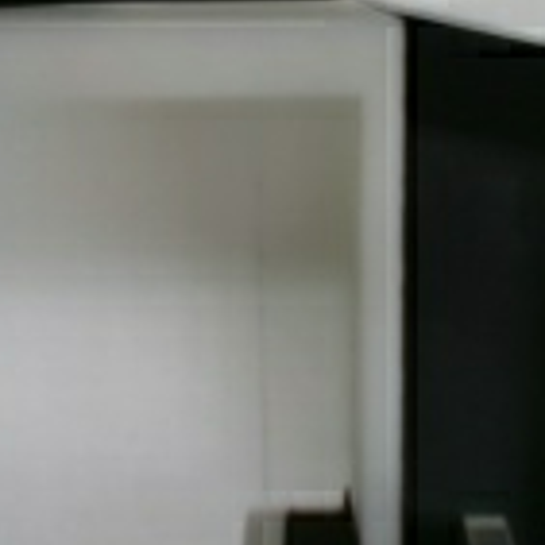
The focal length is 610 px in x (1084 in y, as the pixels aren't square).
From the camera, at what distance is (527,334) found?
184mm

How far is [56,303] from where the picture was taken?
0.475 ft

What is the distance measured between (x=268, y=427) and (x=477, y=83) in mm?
88

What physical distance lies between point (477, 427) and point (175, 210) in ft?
0.348

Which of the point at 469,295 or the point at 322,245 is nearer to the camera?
the point at 322,245

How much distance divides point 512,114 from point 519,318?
0.036 meters

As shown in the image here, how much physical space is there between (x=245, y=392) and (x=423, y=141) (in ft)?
0.246

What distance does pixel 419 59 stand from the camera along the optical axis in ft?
0.588

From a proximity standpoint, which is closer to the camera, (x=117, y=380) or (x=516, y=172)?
(x=117, y=380)

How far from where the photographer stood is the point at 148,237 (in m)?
0.141

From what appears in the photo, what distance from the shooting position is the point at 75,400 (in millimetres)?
147

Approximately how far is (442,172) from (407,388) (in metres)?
0.040

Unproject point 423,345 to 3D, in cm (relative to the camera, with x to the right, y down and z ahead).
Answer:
(4.7, 1.3, 18.9)

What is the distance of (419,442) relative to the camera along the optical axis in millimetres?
193

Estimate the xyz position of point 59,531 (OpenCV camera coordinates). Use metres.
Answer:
(-0.050, 0.034, 0.151)

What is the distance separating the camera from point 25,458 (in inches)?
5.90

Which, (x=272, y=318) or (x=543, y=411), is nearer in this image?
(x=272, y=318)

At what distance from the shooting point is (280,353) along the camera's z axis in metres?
0.141

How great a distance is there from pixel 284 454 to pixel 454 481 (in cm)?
7.5

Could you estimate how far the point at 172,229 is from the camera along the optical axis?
5.52 inches

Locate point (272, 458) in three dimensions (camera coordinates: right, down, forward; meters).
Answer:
(0.000, 0.024, 0.144)
